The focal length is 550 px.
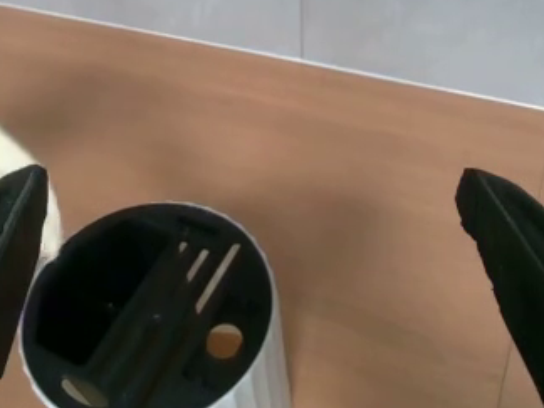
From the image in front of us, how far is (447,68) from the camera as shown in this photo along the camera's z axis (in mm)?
694

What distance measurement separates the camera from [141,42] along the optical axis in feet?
2.690

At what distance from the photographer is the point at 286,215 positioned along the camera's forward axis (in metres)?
0.586

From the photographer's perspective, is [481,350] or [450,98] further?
[450,98]

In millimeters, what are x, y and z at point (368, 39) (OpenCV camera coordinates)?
(120, -209, 707)

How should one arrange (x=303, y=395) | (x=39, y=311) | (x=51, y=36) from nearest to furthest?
(x=39, y=311) < (x=303, y=395) < (x=51, y=36)

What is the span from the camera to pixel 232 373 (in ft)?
0.887

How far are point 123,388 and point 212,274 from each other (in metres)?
0.077

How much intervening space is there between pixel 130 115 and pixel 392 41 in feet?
1.134

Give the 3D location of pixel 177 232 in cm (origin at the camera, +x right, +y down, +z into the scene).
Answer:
(-5.7, 1.7, 32.5)

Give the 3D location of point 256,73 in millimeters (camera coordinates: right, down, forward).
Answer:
(-23, -180, 751)

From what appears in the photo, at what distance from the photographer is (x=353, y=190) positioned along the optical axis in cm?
60.3

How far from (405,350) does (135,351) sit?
0.283 meters

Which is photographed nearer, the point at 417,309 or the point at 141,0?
the point at 417,309

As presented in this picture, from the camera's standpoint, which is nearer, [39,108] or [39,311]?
[39,311]

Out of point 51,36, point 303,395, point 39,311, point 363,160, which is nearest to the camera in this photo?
point 39,311

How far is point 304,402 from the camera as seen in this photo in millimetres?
461

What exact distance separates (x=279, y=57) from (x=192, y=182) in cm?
25.6

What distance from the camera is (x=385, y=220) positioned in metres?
0.576

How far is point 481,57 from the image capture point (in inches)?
26.26

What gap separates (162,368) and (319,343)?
24.4cm

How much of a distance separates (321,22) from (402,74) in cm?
12.3

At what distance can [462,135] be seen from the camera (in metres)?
0.648
